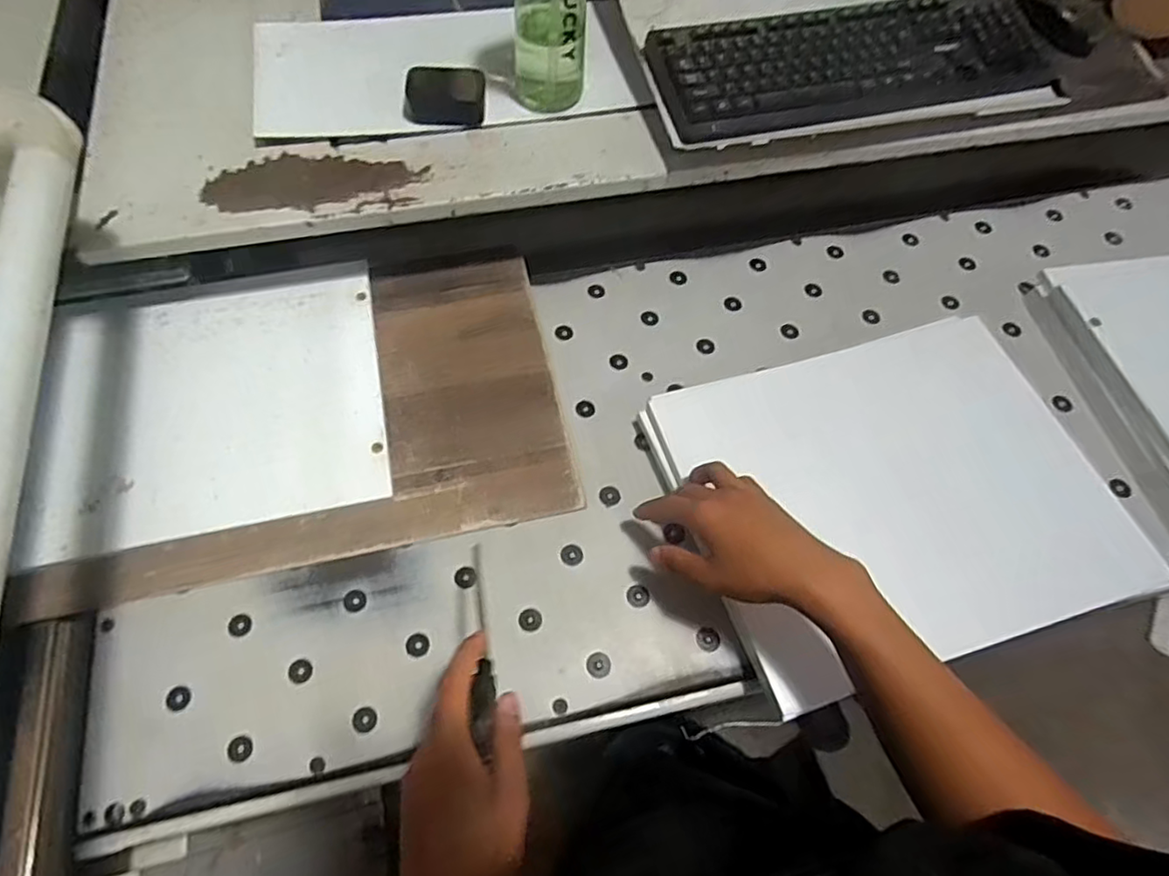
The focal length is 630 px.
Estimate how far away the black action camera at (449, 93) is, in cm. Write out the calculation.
Endpoints: (404, 97), (485, 97)
Actual span: about 8.5 cm
Span in the image = 485 - 404 = 81 px
Depth = focal length * actual span / span in the image = 630 * 8.5 / 81 = 66.1 cm
